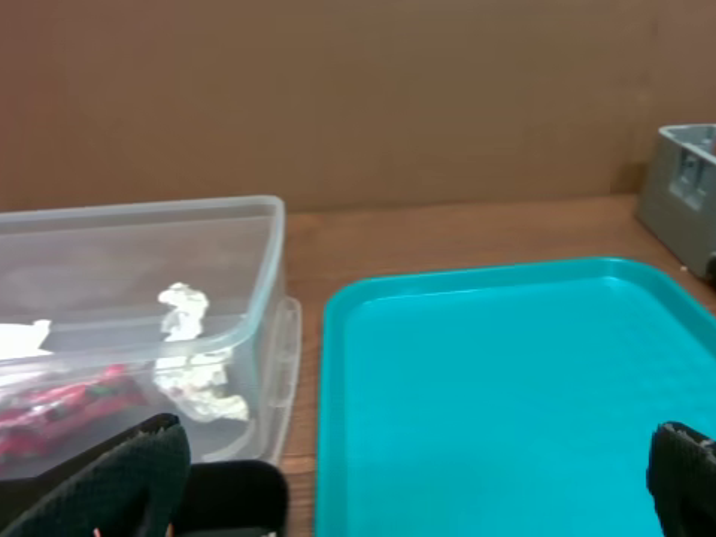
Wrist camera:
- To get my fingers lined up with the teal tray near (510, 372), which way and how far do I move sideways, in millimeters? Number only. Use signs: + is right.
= 66
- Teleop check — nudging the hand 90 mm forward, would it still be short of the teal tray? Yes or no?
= yes
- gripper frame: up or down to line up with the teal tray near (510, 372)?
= down
